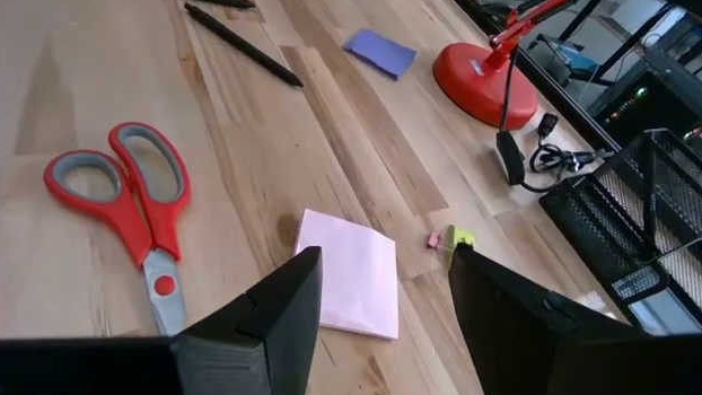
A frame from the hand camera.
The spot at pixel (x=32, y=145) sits 0.231m from the camera.
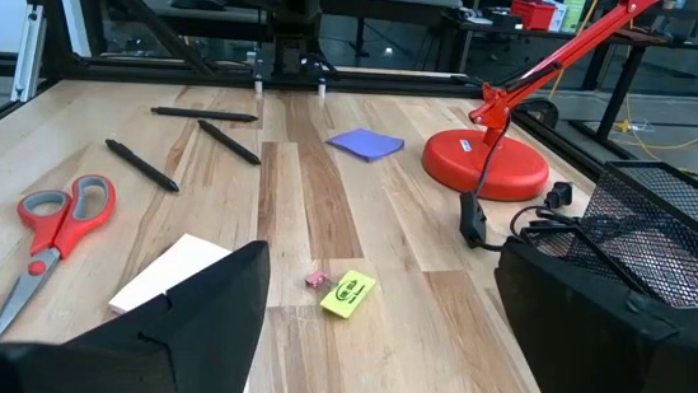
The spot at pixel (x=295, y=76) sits 0.712m from the camera.
